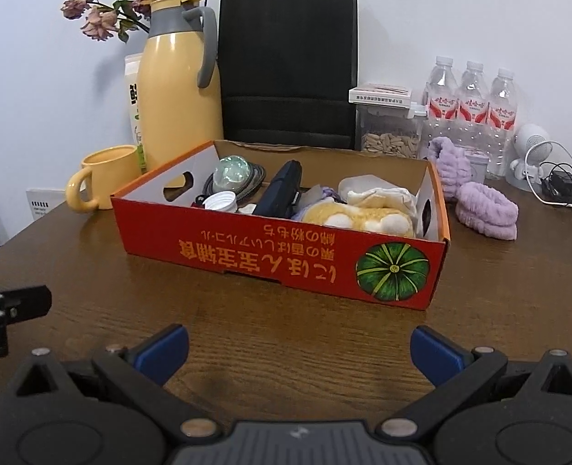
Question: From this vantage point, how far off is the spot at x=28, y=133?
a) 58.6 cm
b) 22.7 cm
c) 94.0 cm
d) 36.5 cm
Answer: c) 94.0 cm

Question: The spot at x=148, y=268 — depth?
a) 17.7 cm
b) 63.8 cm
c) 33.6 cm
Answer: c) 33.6 cm

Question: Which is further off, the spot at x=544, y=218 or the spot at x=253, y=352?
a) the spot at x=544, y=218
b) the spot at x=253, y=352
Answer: a) the spot at x=544, y=218

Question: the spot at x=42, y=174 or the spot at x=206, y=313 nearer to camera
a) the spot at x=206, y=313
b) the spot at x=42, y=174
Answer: a) the spot at x=206, y=313

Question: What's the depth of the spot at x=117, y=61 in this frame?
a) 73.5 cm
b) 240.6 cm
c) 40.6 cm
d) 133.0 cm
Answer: a) 73.5 cm

